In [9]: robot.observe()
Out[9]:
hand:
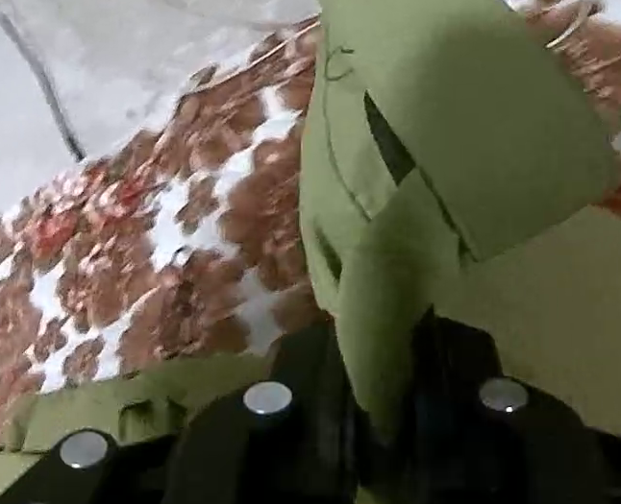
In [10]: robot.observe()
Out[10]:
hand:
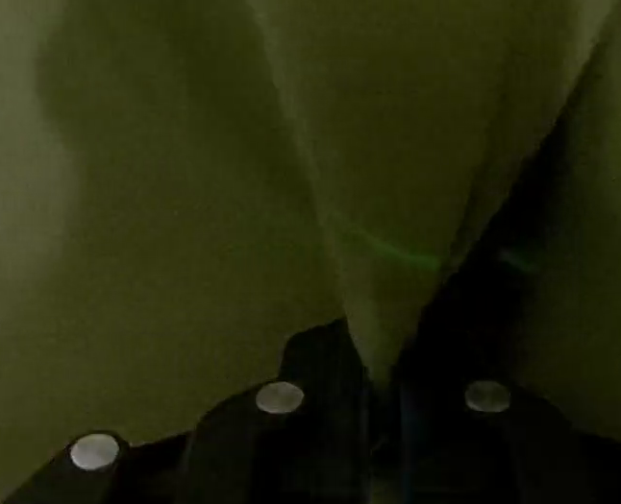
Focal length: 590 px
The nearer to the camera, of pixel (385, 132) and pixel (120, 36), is pixel (385, 132).
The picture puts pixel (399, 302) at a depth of 4.0 in.
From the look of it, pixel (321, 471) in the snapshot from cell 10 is 3.2 in from the camera.
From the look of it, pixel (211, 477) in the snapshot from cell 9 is 2.6 in from the camera.
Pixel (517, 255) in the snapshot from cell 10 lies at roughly 4.2 in from the camera.
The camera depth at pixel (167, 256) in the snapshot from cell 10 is 5.5 in.
